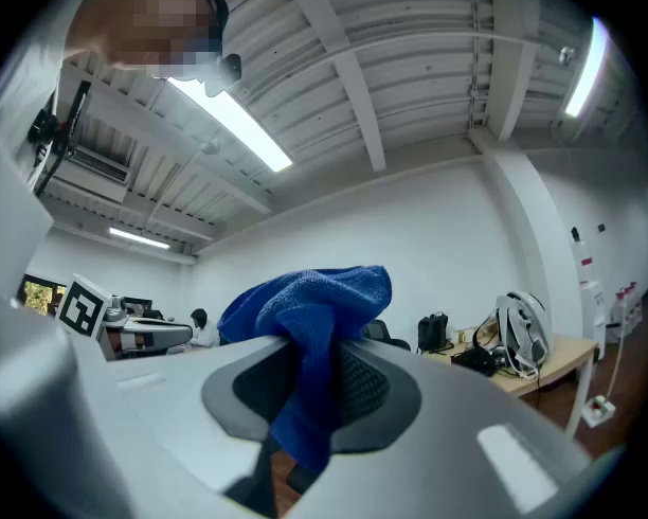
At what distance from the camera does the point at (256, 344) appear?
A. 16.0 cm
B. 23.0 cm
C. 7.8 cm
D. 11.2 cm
C
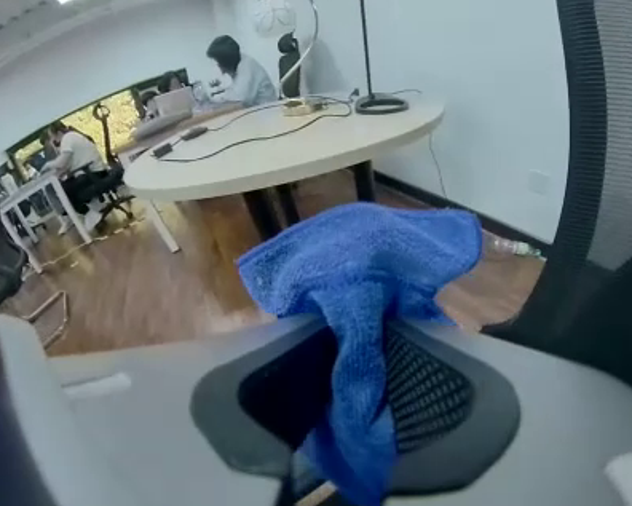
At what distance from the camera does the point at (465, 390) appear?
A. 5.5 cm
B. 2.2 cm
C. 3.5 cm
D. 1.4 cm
A
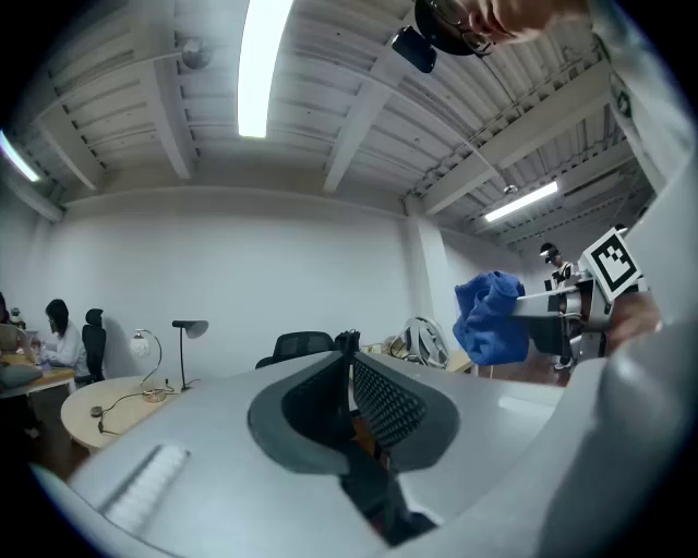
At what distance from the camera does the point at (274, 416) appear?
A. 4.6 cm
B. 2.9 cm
A
